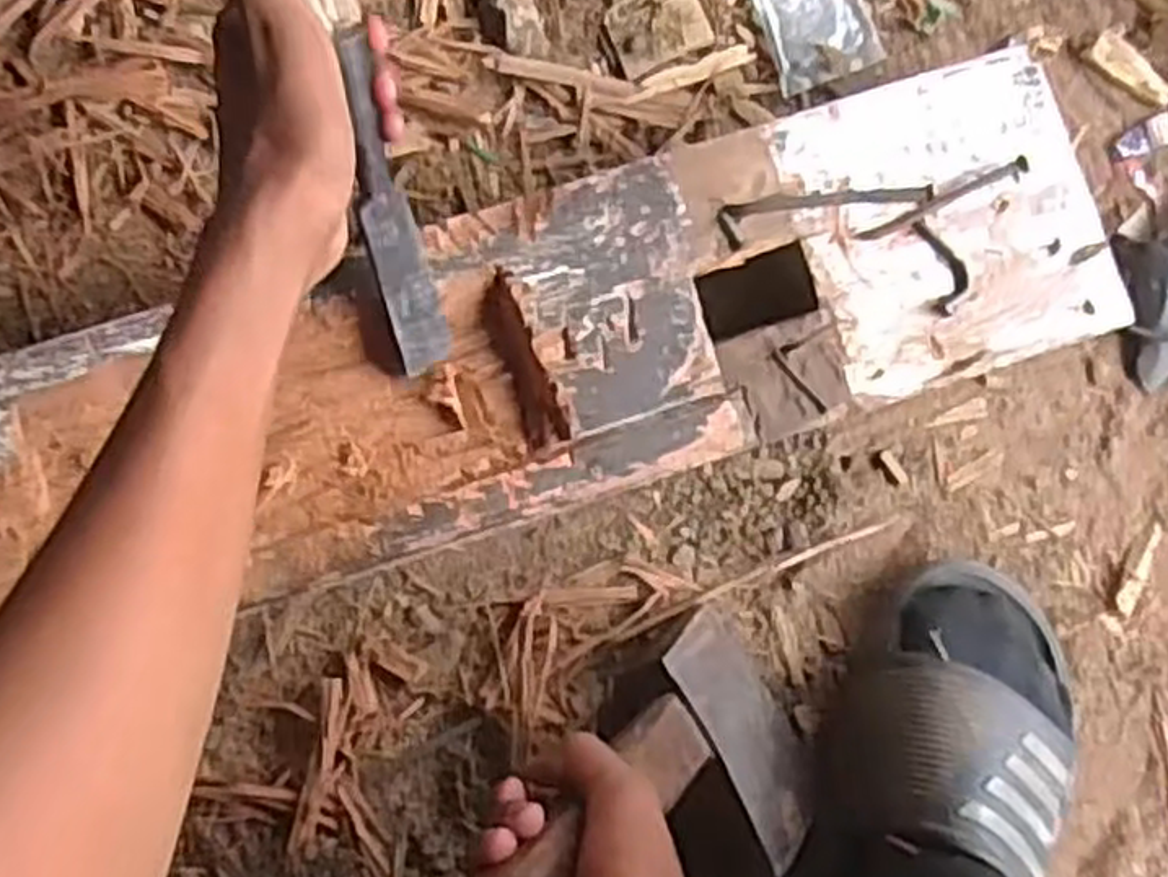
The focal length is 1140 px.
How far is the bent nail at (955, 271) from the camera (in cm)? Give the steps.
Edge pixels: (923, 220), (949, 316)
Real span ≈ 4.5 cm
Span in the image = sqrt((949 - 923)^2 + (316 - 220)^2) = 99 px
Distance = focal length * real span / span in the image = 1140 * 4.5 / 99 = 51.8 cm
